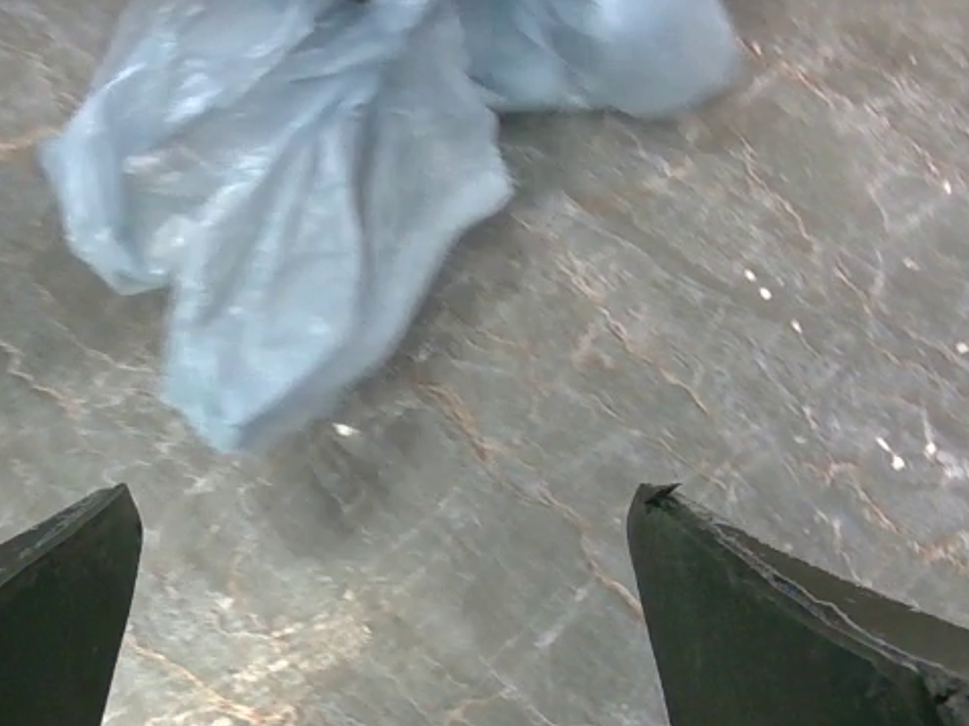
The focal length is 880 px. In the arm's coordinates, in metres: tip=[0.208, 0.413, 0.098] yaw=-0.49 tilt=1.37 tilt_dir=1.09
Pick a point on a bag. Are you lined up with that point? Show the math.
Bag: pixel (286, 162)
Spot straight below the gripper: (407, 628)
Error right in the image ≈ -0.023 m
Error up in the image ≈ 0.092 m
Image right, in the arm's axes = (cos(yaw), sin(yaw)) = (cos(-0.49), sin(-0.49)) = (0.882, -0.471)
Image up, in the arm's axes = (-sin(yaw), cos(yaw)) = (0.471, 0.882)
Move = error right × image right + error up × image up = -0.023 × (0.882, -0.471) + 0.092 × (0.471, 0.882) = (0.023, 0.092) m
Target = tip + move = (0.208, 0.413) + (0.023, 0.092) = (0.231, 0.505) m
Distance to move = √(0.023² + 0.092²) = 0.095 m
Lined up (within 0.02 m)? 0.095 ≥ 0.02, so no
